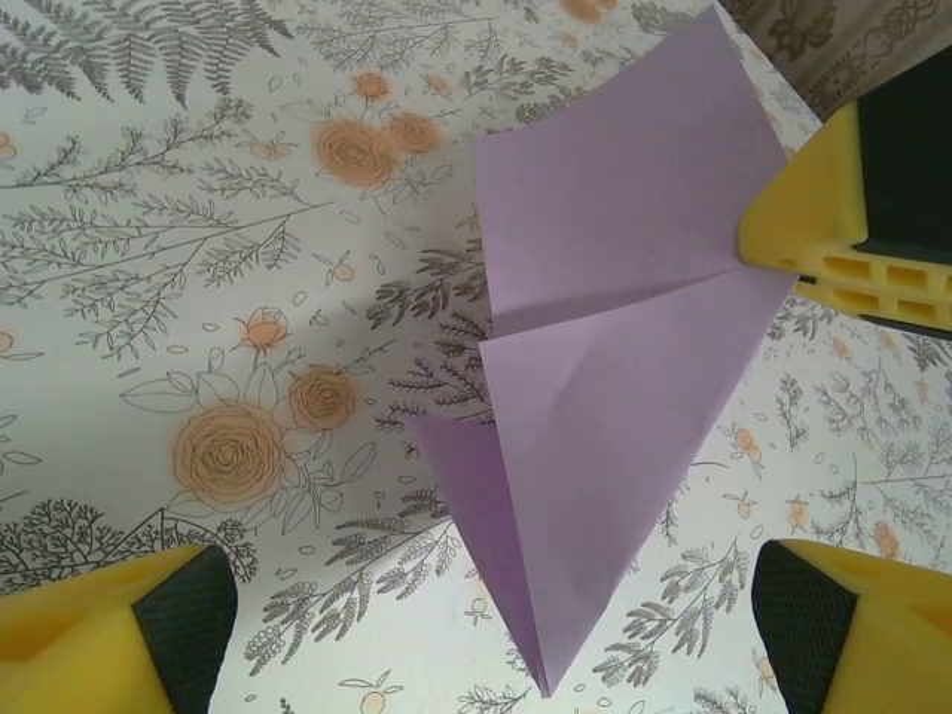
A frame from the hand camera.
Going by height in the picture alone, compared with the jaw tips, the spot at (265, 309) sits higher.
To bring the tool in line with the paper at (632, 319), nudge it right.
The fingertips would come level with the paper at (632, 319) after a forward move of 8 cm.
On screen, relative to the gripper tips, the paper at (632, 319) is higher.
